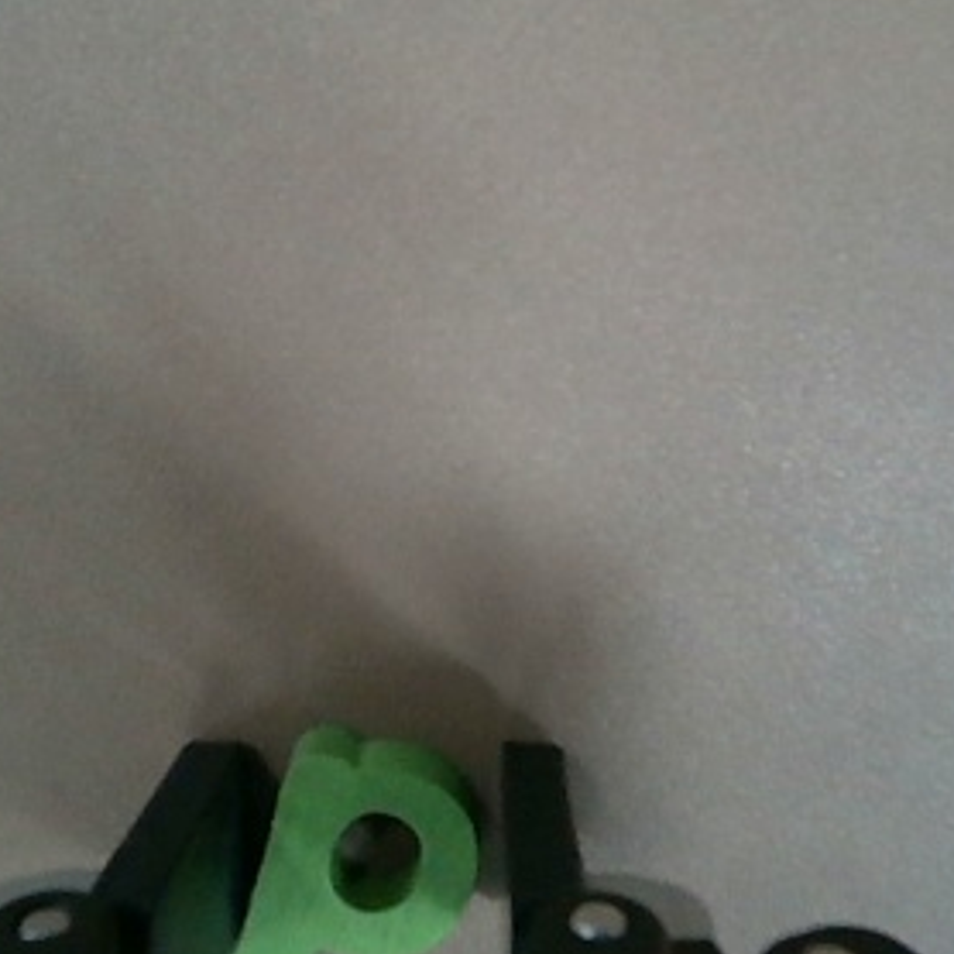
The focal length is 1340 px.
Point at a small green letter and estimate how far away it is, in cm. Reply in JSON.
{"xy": [368, 866], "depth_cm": 15.3}
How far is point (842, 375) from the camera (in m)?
0.151
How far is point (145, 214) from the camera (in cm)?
14.6
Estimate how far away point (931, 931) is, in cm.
16.0
